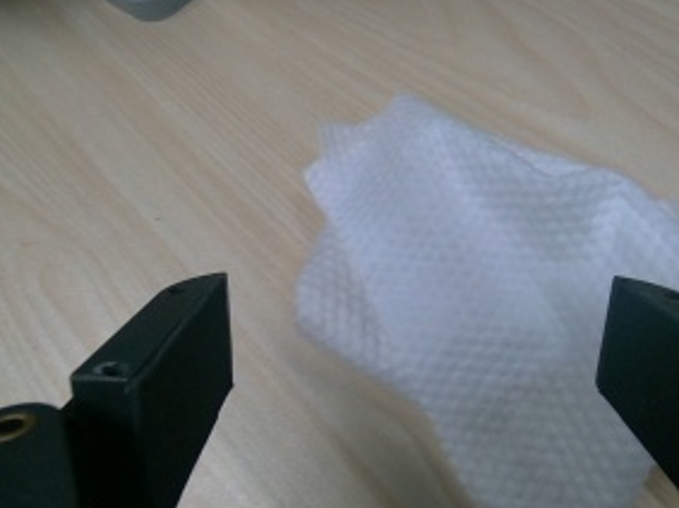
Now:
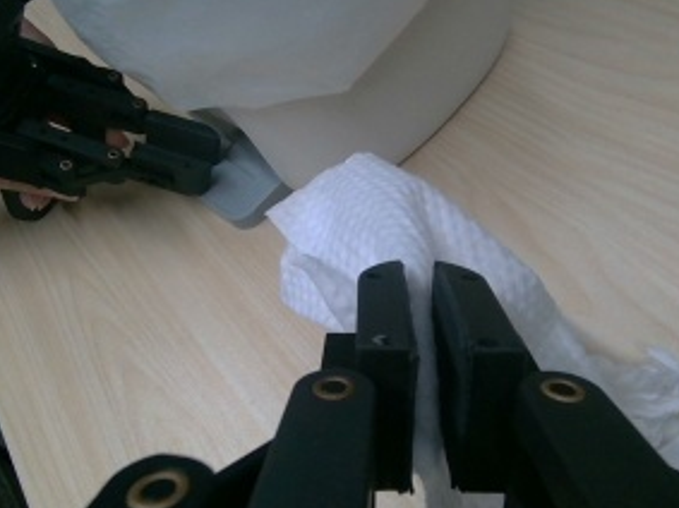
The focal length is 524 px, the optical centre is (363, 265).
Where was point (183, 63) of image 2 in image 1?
out of view
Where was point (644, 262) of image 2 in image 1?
[647, 64]
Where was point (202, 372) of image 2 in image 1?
[88, 185]
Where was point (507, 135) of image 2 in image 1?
out of view
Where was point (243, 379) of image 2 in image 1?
[146, 192]
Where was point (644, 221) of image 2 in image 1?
[646, 23]
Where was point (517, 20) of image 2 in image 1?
out of view
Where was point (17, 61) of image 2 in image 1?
out of view
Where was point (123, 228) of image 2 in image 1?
out of view
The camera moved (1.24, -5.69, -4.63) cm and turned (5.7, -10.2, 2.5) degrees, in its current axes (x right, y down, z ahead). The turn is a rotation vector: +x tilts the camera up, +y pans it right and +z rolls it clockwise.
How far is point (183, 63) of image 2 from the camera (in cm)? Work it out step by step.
Match in image 1: out of view, so can't triangulate
Depth ≈ 19.0 cm
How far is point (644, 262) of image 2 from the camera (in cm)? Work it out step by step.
Match in image 1: (647, 64)
Lens distortion: small
With the camera's turn undone = (647, 64) rotated by (-5.7, 10.2, -2.5) degrees = (759, 87)
Parallax in y = 87 - 262 = -175 px
Pixels from centre = 87 - 265 = -178 px
Depth = (focal length * move down - pixels from centre * move ahead) / parallax = (524 * (-5.69) - (-178) * (-4.63)) / (-175) = (-2981.56 - 824.14) / (-175) = -3805.7 / (-175) = 21.7 cm
